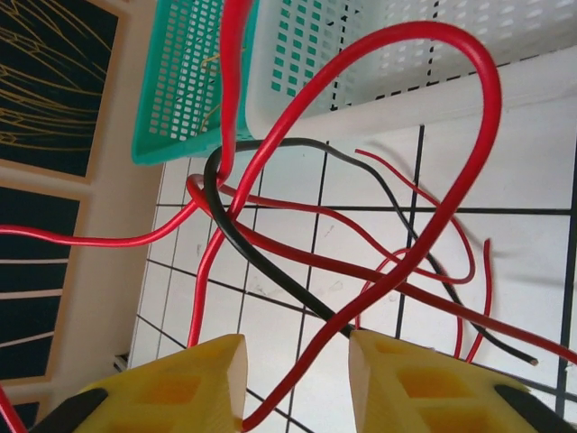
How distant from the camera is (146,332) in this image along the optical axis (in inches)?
23.43

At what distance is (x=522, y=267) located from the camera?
8.43 inches

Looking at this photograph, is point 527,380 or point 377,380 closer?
point 377,380

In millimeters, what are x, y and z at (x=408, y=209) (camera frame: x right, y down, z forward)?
(94, -8, 276)

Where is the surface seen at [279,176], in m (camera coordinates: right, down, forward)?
(-0.010, -0.049, 0.402)

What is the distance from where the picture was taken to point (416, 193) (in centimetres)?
27.4

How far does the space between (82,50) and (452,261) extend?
0.695m

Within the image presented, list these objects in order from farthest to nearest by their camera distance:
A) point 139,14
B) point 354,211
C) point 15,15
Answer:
point 139,14
point 15,15
point 354,211

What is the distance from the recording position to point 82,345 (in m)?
0.641

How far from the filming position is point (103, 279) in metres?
0.658

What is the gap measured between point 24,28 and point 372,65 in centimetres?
58.8

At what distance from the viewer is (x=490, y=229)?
0.230 meters

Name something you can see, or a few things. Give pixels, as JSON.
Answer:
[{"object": "black cable", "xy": [288, 142]}]

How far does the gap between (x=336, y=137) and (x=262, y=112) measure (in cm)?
8.2

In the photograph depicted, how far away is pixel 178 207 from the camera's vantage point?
1.905 ft

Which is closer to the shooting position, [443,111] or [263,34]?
[443,111]

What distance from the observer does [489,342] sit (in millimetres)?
221

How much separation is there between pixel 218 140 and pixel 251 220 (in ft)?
0.464
